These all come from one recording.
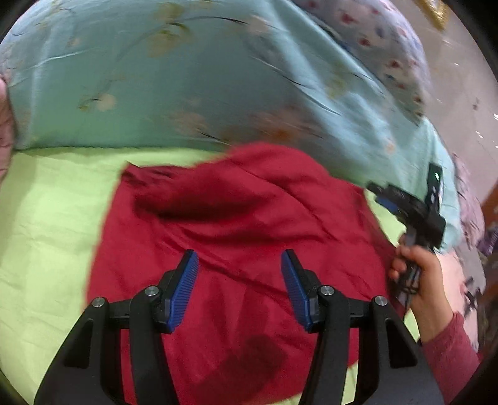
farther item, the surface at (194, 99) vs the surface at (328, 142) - the surface at (328, 142)
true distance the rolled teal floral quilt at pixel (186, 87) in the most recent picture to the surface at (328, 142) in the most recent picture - 26.8 centimeters
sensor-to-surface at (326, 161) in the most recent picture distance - 37.0 centimeters
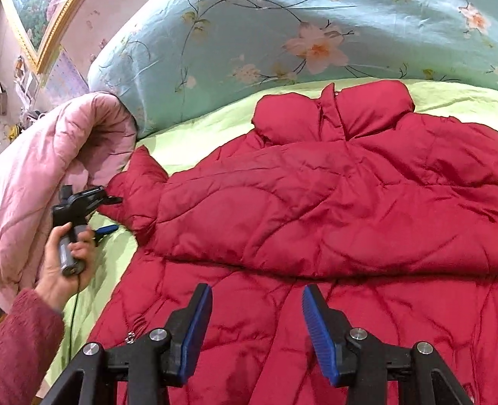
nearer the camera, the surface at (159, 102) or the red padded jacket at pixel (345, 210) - the red padded jacket at pixel (345, 210)
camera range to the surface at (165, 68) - 46.1 centimeters
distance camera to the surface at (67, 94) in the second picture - 92.9 centimeters
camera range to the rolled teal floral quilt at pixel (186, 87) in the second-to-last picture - 22.7 centimeters
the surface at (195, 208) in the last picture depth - 25.4 centimeters
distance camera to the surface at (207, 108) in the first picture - 26.2 centimeters
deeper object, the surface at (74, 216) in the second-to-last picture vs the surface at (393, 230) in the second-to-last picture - the surface at (393, 230) in the second-to-last picture
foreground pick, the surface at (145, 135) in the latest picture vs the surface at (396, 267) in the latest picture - the surface at (396, 267) in the latest picture
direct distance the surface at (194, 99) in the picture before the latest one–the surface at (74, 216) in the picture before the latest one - 24.9 centimeters
